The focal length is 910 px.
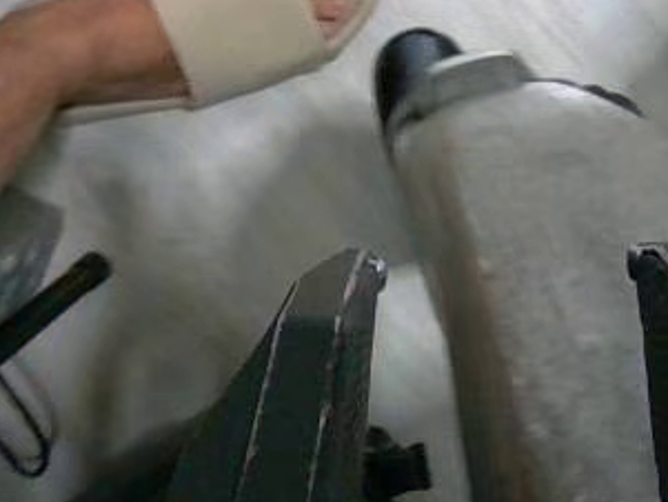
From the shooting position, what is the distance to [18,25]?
0.53 meters

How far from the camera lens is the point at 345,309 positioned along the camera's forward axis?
0.308ft

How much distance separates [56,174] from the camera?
651 mm

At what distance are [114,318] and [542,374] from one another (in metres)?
0.57

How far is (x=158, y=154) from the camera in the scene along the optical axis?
2.082ft

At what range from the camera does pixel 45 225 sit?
0.66 metres

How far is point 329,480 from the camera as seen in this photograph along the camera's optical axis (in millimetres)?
78

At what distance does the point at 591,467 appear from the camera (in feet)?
0.40

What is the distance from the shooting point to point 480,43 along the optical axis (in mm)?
597

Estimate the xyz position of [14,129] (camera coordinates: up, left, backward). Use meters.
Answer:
(0.063, 0.161, -0.480)

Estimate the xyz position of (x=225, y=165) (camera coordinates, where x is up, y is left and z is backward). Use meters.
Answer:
(0.059, 0.073, -0.630)

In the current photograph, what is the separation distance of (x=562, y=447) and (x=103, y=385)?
0.60 meters

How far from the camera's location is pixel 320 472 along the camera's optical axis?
0.251 ft

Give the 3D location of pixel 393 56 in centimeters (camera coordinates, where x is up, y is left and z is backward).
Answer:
(13.0, -4.0, -59.7)

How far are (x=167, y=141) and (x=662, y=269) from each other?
559mm
